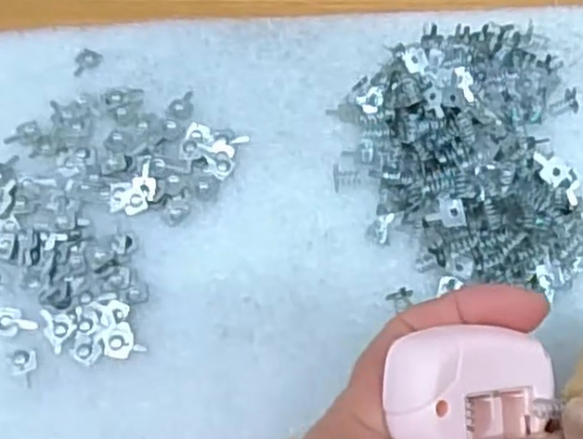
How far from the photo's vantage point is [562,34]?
0.320 m

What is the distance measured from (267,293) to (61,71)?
0.450 ft

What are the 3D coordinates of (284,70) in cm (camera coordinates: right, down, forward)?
(-0.3, -6.5, 32.4)

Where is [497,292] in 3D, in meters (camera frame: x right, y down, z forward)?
(0.065, 0.023, 0.225)

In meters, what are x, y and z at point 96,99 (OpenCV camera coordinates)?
(-0.081, -0.051, 0.323)

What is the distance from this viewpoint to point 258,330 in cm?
27.2

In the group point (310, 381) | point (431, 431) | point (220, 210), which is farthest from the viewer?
point (220, 210)

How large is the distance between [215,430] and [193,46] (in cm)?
16.7

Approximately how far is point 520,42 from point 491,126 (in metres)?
0.055

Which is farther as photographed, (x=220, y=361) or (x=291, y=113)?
(x=291, y=113)

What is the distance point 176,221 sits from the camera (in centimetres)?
29.3

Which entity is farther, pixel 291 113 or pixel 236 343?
pixel 291 113

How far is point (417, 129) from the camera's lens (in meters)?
0.286

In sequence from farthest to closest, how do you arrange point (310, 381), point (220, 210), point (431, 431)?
point (220, 210) > point (310, 381) > point (431, 431)

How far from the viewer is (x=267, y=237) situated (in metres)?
0.288

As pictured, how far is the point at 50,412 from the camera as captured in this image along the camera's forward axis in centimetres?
26.6

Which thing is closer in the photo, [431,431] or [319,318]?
[431,431]

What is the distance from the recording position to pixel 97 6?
0.353 meters

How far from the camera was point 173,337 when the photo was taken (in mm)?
274

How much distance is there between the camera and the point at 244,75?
324 millimetres

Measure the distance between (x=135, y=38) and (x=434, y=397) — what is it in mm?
220

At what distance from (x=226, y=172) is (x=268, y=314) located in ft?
0.207

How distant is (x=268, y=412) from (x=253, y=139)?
112 millimetres
